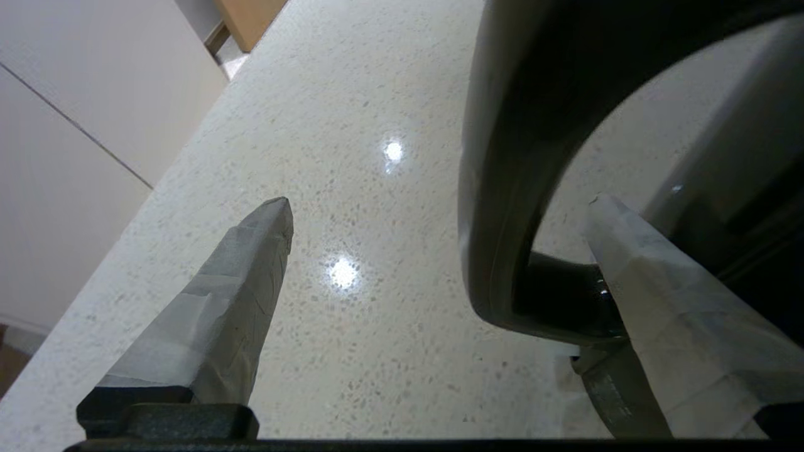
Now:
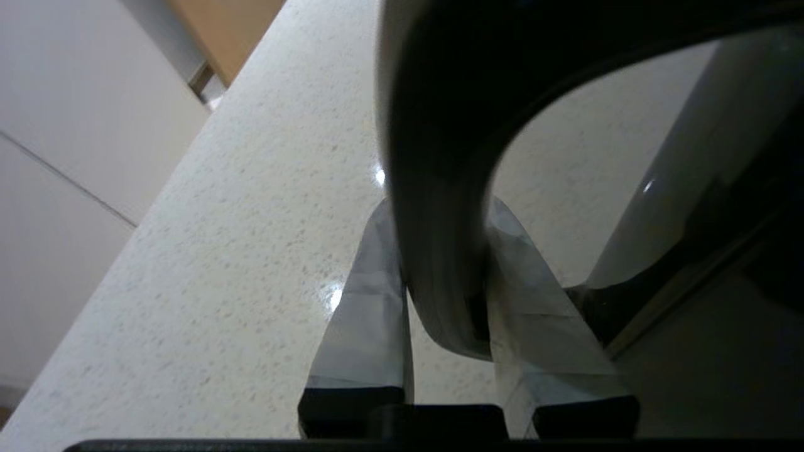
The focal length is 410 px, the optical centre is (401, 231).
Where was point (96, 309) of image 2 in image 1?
[128, 242]
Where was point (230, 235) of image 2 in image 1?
[260, 181]
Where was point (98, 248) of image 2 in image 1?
[110, 202]
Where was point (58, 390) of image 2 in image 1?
[92, 314]
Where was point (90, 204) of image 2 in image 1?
[104, 158]
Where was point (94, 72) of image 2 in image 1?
[114, 25]
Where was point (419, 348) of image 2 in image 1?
[441, 293]
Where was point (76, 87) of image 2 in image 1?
[96, 39]
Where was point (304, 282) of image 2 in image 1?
[332, 228]
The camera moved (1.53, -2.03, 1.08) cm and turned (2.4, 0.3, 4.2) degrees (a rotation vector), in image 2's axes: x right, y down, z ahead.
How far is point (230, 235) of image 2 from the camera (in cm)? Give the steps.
Match in image 1: (260, 181)
Lens distortion: small
Without the rotation = (260, 181) rotated by (-2.4, -0.3, -4.2) degrees = (255, 209)
Parallax in y = 209 − 235 = -26 px
Pixels from centre = 209 − 231 = -22 px
Depth = (focal length × move down − pixels from centre × move ahead) / parallax = (410 × (-2.03) − (-22) × 1.08) / (-26) = (-832.3 − (-23.76)) / (-26) = -808.54 / (-26) = 31.1 cm
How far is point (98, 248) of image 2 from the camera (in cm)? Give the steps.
Match in image 1: (110, 202)
Lens distortion: small
Without the rotation = (110, 202) rotated by (-2.4, -0.3, -4.2) degrees = (106, 241)
Parallax in x = 106 − 98 = 8 px, too small to triangulate
Depth by eye ≈ 111.1 cm
